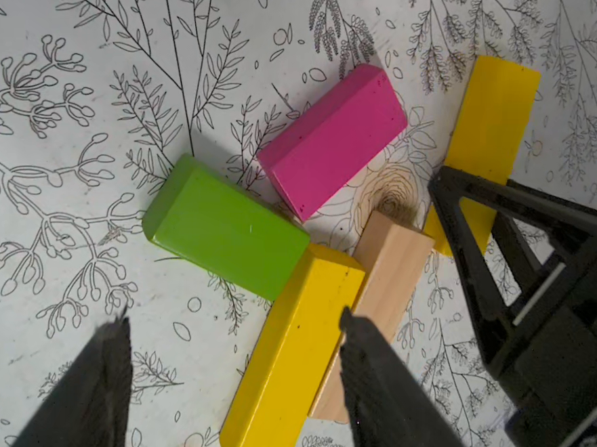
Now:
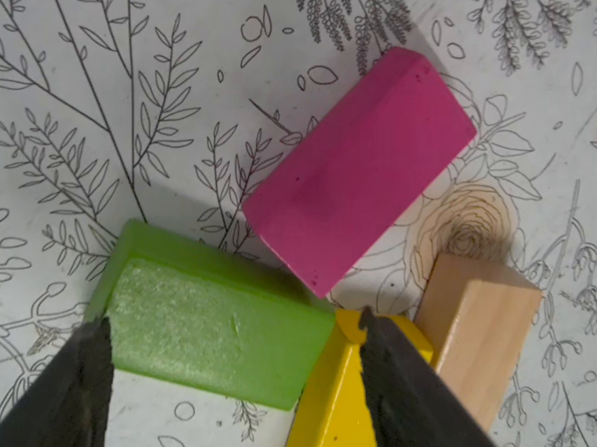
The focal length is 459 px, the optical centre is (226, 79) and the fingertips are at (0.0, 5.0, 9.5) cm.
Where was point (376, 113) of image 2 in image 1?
[348, 104]
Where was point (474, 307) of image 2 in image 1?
[391, 248]
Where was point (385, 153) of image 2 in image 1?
[353, 130]
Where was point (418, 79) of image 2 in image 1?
[378, 84]
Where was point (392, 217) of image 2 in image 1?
[348, 177]
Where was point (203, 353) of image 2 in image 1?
[219, 256]
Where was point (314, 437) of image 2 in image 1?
[283, 325]
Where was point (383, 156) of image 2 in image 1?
[351, 132]
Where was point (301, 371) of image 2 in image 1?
[281, 277]
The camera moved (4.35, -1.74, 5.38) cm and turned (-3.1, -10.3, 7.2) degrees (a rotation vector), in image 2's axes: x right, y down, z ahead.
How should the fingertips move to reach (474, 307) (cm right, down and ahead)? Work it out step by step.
Same point in image 1: (391, 248)
Lens distortion: small
Corrected for the turn = (391, 248) rotated by (3.1, 10.3, -7.2) degrees = (508, 205)
Shift in y = 205 − 307 = -102 px
Pixels from centre = 205 − 79 = 126 px
Depth = (focal length × move down − pixels from centre × move ahead) ÷ shift = (459 × (-1.74) − 126 × 5.38) ÷ (-102) = (-798.66 − 677.88) ÷ (-102) = -1476.54 ÷ (-102) = 14.5 cm
Right of the camera ≈ 7.9 cm
Down from the camera ≈ 6.8 cm
From the fingertips = (right, down, depth) − fingertips = (7.9, 6.8, 14.5) − (0.0, 5.0, 9.5) = (7.9, 1.8, 5.0) cm
Between the fingers? no
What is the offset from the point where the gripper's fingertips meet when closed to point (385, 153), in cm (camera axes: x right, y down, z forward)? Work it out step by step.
Same point in image 1: (353, 130)
Lens distortion: small
Corrected for the turn = (353, 130) rotated by (3.1, 10.3, -7.2) degrees = (451, 85)
Shift in y = 85 − 153 = -68 px
Pixels from centre = 85 − 79 = 6 px
Depth = (focal length × move down − pixels from centre × move ahead) ÷ shift = (459 × (-1.74) − 6 × 5.38) ÷ (-68) = (-798.66 − 32.28) ÷ (-68) = -830.94 ÷ (-68) = 12.2 cm
Right of the camera ≈ 4.2 cm
Down from the camera ≈ 1.8 cm
From the fingertips = (right, down, depth) − fingertips = (4.2, 1.8, 12.2) − (0.0, 5.0, 9.5) = (4.2, -3.2, 2.7) cm
Between the fingers? no
